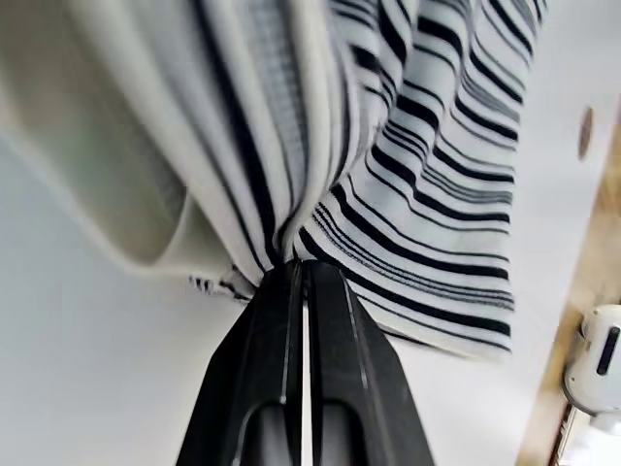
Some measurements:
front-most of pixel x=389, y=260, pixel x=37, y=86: pixel x=37, y=86
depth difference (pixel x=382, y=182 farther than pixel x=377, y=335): 0.042 m
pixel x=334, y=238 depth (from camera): 0.102 m
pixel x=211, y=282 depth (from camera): 0.091 m
